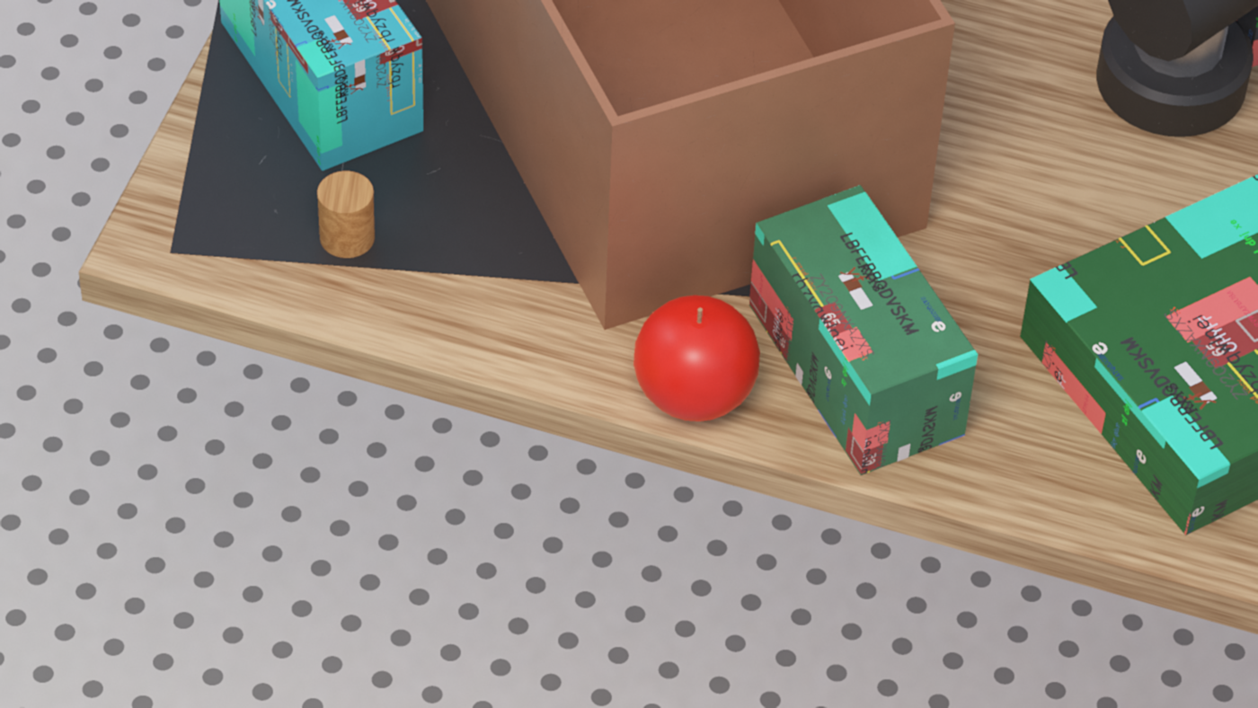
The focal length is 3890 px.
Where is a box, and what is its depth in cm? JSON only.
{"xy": [862, 330], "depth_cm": 207.9}
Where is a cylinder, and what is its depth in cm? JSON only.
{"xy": [346, 214], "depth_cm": 216.5}
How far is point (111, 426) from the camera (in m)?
3.147
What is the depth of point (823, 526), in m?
3.106
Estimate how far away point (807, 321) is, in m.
2.104
